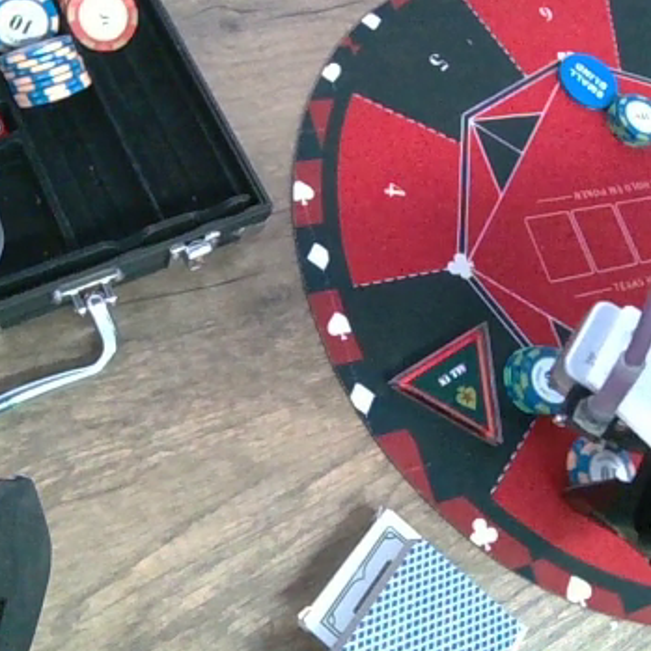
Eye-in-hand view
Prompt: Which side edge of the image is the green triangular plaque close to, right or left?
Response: right

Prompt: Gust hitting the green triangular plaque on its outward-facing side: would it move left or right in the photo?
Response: left

